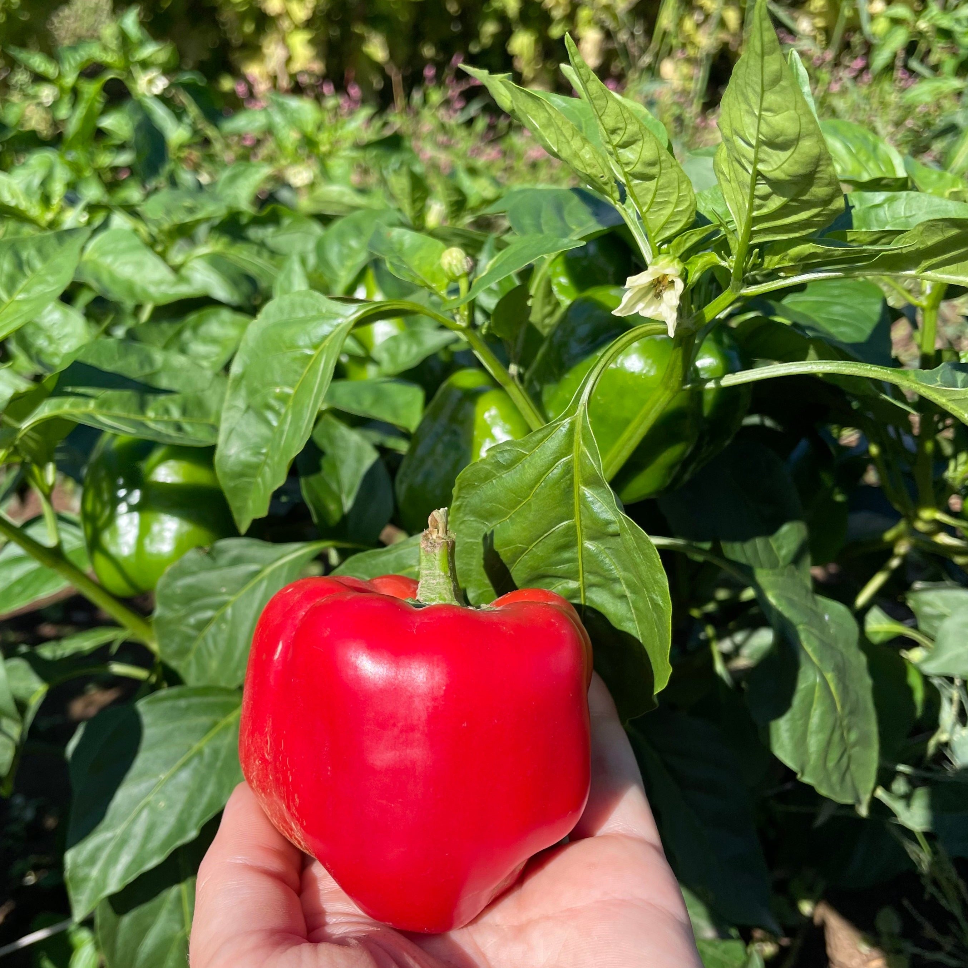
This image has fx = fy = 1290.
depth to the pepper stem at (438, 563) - 14.4 inches
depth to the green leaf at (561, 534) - 14.5 inches
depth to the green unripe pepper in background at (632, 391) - 15.9 inches
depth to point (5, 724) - 16.0 inches
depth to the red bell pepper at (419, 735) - 13.6 inches
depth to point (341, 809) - 13.9 inches
